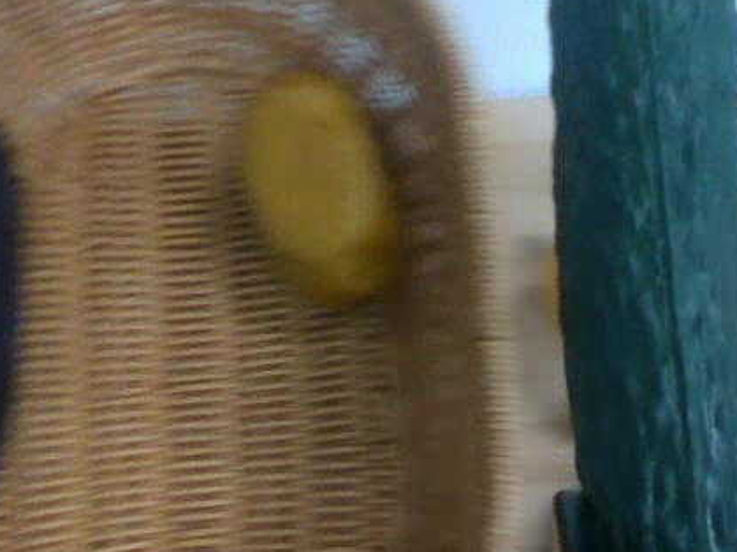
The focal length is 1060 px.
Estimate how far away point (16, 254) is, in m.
0.418
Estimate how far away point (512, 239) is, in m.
0.432
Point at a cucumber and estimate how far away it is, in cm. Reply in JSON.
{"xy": [658, 308], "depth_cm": 15.0}
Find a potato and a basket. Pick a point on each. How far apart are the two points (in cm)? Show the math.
Potato: pixel (319, 187), depth ≈ 37.9 cm
Basket: pixel (164, 466), depth ≈ 41.6 cm
Difference in the image plane ≈ 12.3 cm
Depth difference = 41.6 - 37.9 = 3.7 cm
Distance = √(difference in the image plane² + depth difference²) = √(12.3² + 3.7²) = 12.8 cm
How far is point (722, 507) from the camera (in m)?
0.147
